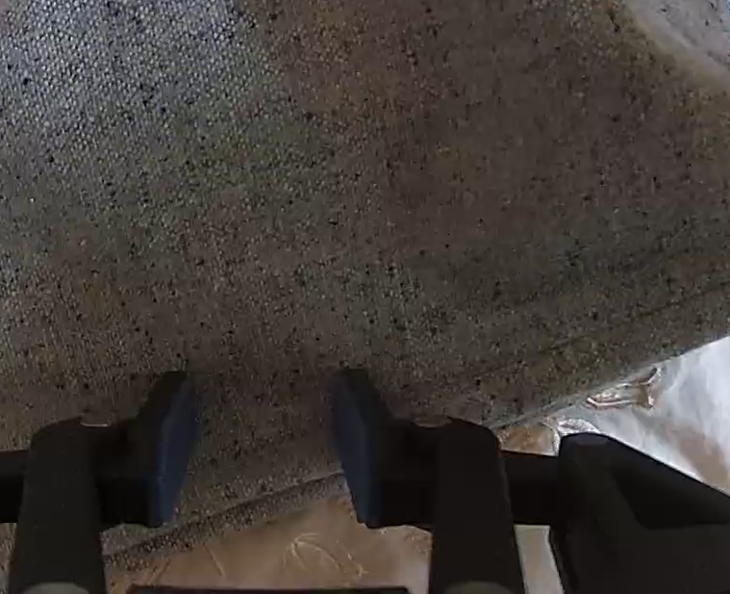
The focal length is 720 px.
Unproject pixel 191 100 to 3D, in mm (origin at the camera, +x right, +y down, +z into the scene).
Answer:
(-32, -37, 129)

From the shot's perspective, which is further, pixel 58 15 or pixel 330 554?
pixel 330 554

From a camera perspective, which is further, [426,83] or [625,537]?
[426,83]

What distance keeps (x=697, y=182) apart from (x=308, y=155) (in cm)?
7.7

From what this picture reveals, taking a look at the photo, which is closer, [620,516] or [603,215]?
[620,516]

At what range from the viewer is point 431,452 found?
3.97 inches

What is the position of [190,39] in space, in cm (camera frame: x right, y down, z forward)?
(-3.3, -4.9, 12.7)

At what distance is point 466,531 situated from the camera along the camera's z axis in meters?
0.076

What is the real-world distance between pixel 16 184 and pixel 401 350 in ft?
0.270

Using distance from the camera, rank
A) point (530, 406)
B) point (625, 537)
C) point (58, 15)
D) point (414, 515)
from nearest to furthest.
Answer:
point (625, 537) < point (414, 515) < point (58, 15) < point (530, 406)

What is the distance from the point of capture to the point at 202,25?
0.418ft

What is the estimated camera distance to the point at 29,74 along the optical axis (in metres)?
0.123

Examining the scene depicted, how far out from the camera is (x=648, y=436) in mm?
169

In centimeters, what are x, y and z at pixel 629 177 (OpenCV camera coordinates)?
(5.2, -2.2, 13.1)

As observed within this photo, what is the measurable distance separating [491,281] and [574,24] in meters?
0.053

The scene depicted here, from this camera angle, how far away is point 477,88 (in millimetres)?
131

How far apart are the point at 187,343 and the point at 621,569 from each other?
0.093 metres

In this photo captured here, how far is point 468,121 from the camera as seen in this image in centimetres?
13.3

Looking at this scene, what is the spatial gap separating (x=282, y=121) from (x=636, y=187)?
70 mm

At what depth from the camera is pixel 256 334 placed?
137mm

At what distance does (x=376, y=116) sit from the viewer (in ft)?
0.437

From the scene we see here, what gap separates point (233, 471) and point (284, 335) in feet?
0.098

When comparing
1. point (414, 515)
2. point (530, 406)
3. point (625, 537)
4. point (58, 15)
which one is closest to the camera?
point (625, 537)
